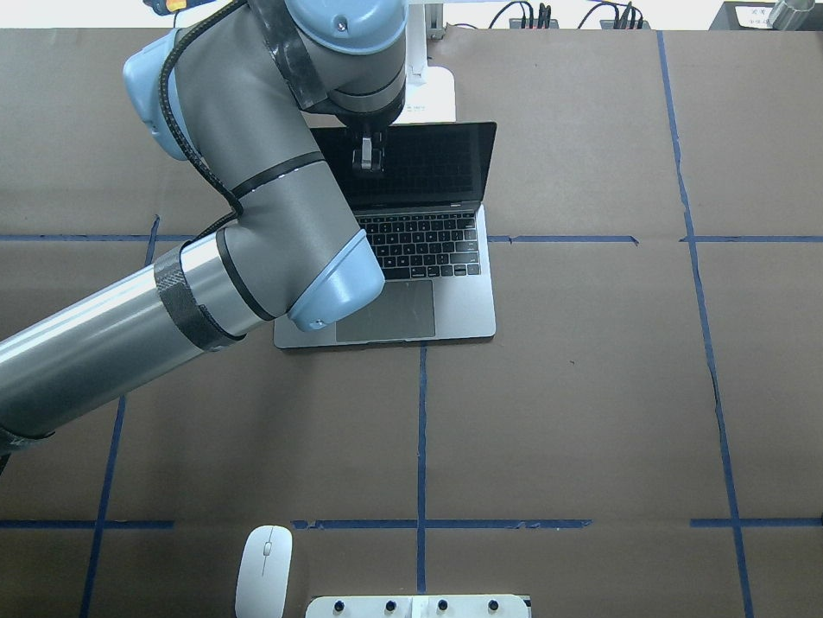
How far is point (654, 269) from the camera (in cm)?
88.7
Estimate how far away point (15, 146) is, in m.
0.944
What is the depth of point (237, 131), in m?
0.392
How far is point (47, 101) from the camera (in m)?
0.977
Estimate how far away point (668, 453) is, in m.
0.791
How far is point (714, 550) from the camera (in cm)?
75.0
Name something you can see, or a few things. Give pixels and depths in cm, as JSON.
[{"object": "usb hub with cables", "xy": [543, 11], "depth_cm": 113.4}, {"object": "metal cylinder on box", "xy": [785, 15], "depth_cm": 107.6}]
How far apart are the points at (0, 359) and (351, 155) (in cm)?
60.9
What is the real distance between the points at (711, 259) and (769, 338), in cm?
13.6
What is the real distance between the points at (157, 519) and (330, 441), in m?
0.231
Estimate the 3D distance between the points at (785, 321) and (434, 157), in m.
0.562
